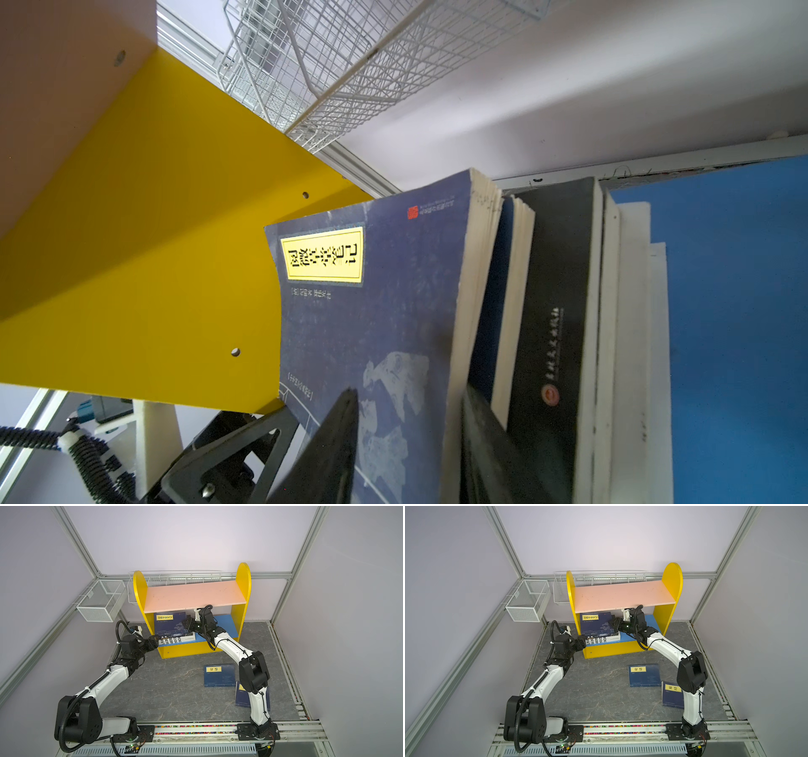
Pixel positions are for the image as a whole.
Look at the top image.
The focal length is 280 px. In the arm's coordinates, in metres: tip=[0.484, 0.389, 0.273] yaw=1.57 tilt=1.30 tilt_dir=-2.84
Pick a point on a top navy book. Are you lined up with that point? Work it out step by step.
Top navy book: at (384, 283)
Spot straight below the gripper: (425, 409)
Error right in the picture ≈ -0.017 m
Error up in the picture ≈ 0.053 m
Picture right, in the arm's axes = (cos(yaw), sin(yaw)) = (cos(1.57), sin(1.57)) = (0.001, 1.000)
Picture up, in the arm's axes = (-sin(yaw), cos(yaw)) = (-1.000, 0.001)
Move = error right × picture right + error up × picture up = -0.017 × (0.001, 1.000) + 0.053 × (-1.000, 0.001) = (-0.053, -0.017) m
New position = tip + move = (0.484, 0.389) + (-0.053, -0.017) = (0.431, 0.372) m
Length of the move = √((-0.053)² + (-0.017)²) = 0.056 m
Lined up (within 0.02 m)? 0.056 ≥ 0.02, so no
